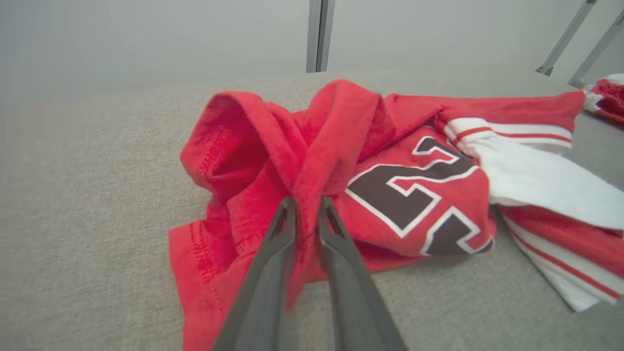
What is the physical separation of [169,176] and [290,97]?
16.2 cm

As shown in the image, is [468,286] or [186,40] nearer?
[468,286]

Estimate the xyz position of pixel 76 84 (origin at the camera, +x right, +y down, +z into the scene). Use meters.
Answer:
(-0.507, -0.221, 0.491)

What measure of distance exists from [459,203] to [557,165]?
9.9 centimetres

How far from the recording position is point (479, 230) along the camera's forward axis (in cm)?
10.9

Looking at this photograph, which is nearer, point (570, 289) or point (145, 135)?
point (570, 289)

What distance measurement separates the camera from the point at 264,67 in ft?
1.989

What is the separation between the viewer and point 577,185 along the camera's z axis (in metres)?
0.141

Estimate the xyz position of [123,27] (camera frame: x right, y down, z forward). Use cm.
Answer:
(-37.6, -31.7, 45.6)

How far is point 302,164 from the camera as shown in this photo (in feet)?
0.345

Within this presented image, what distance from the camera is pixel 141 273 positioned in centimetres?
12.8

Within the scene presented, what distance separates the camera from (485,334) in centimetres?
12.2

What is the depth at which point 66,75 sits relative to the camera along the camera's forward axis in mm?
473

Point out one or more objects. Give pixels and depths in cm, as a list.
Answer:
- garment [414,190]: 12.2 cm

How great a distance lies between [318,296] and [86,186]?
18.2cm

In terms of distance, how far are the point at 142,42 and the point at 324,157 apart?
23.53 inches

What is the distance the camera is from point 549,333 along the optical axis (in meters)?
0.124

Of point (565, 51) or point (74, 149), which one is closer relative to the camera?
point (74, 149)
